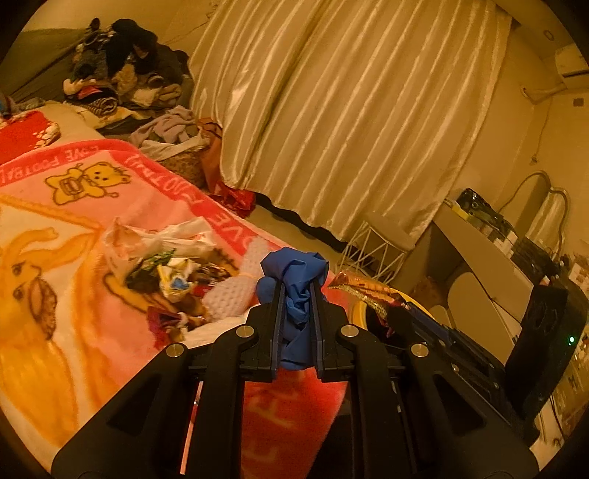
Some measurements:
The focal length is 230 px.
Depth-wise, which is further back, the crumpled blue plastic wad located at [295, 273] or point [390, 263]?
point [390, 263]
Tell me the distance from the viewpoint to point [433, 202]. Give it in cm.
126.9 cm
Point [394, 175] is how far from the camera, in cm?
134.0 cm
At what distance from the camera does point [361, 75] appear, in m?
1.119 m
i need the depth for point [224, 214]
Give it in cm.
44.9 cm
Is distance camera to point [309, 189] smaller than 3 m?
yes
